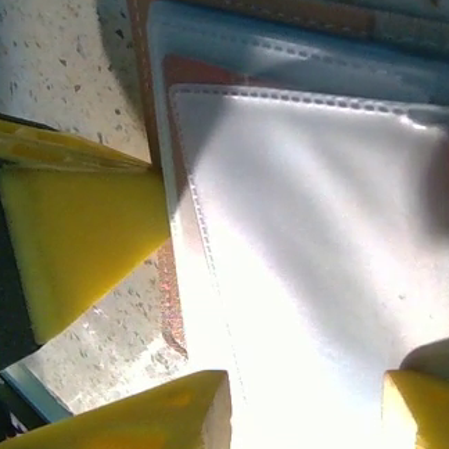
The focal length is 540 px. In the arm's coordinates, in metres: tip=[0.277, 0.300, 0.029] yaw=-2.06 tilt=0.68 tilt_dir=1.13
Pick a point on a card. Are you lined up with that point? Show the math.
Card: at (173, 72)
Spot straight below the gripper: (344, 360)
Gap right in the image ≈ -0.037 m
Gap up in the image ≈ 0.049 m
Image right, in the arm's axes = (cos(yaw), sin(yaw)) = (cos(-2.06), sin(-2.06)) = (-0.470, -0.883)
Image up, in the arm's axes = (-sin(yaw), cos(yaw)) = (0.883, -0.470)
Move = gap right * image right + gap up * image up = -0.037 * (-0.470, -0.883) + 0.049 * (0.883, -0.470) = (0.061, 0.010) m
Goal = tip + move = (0.277, 0.300) + (0.061, 0.010) = (0.338, 0.310) m
Length of the move = sqrt(0.061^2 + 0.010^2) = 0.062 m
Lined up (within 0.02 m)? 0.062 >= 0.02, so no
